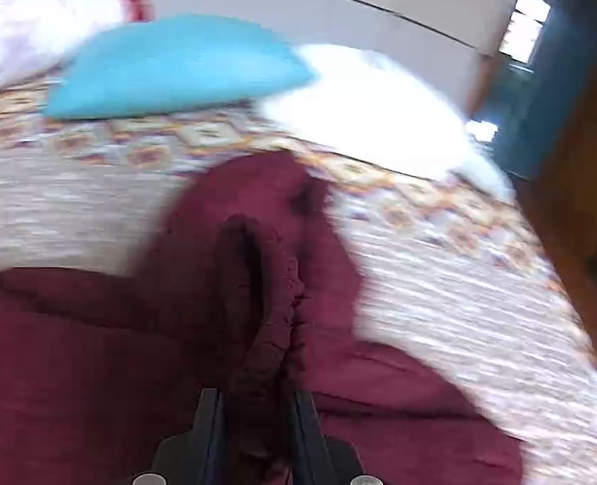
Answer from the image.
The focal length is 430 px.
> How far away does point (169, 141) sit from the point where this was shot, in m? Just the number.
0.598
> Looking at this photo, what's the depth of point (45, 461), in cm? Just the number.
17.6
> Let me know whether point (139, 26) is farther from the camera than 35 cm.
yes
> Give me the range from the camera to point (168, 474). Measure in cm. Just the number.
7.4
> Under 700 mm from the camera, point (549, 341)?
yes
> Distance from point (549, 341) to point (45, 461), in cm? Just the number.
54.9
